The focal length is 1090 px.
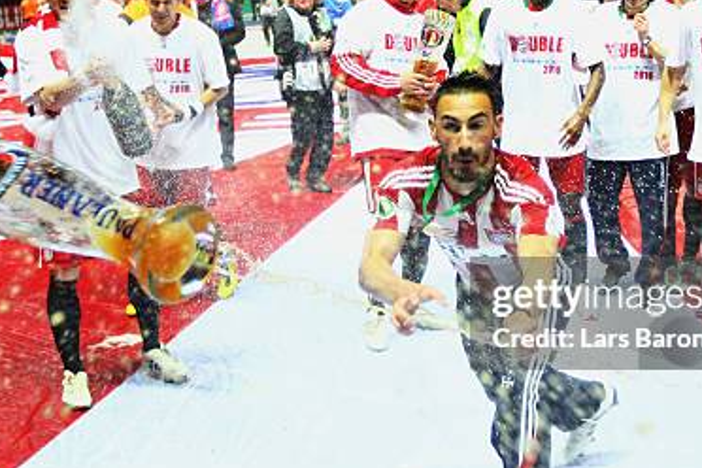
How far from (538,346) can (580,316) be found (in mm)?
2691

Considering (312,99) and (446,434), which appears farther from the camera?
(312,99)

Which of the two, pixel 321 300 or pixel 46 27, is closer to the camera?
pixel 46 27

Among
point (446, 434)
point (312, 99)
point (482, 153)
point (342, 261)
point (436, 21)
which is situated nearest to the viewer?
point (482, 153)

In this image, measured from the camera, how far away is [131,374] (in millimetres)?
5277

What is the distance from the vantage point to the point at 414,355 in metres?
5.38

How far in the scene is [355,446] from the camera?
4.25 metres

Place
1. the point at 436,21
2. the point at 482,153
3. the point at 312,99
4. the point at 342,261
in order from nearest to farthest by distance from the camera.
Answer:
the point at 482,153 → the point at 436,21 → the point at 342,261 → the point at 312,99

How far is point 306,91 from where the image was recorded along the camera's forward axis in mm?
10129

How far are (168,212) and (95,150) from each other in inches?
47.8

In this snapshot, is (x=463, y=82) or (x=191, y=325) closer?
(x=463, y=82)

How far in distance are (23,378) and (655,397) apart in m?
2.91

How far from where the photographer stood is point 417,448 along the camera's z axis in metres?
4.23

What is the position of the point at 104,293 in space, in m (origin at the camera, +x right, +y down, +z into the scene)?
(-1.53, 0.37, 6.83)

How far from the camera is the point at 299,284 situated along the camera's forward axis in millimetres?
6815

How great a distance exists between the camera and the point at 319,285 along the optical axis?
22.1ft

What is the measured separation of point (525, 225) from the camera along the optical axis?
10.4 ft

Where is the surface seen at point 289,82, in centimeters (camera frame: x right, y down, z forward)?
(-58, -145, 1038)

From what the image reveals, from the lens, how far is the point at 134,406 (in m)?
4.82

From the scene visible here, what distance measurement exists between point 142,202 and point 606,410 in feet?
8.90

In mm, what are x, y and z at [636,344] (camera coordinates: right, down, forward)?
(1428, 550, 5472)

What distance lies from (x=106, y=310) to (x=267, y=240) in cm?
188

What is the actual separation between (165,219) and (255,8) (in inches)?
1278
